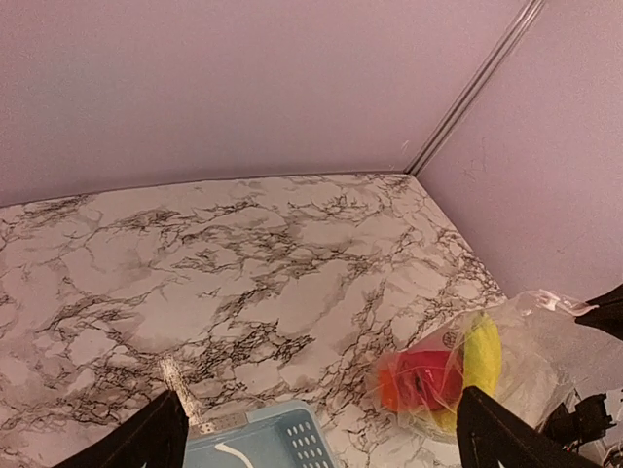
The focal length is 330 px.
How far away does the point at column 202, row 418 sit from the point where this was shot in inches? Just the number.
12.3
How far from the point at column 176, row 370 is the point at column 170, row 87 in inches? Just the number.
14.6
Find the real distance, not the image one, between the point at column 60, row 123 and the point at column 390, row 94. In inches, please. Just the number.
24.1
The point at column 179, row 292 is how far from the camera in inches? Just the number.
15.7
Straight-line distance, the point at column 424, row 308 to the point at column 179, row 292 in inches? Just the number.
16.6
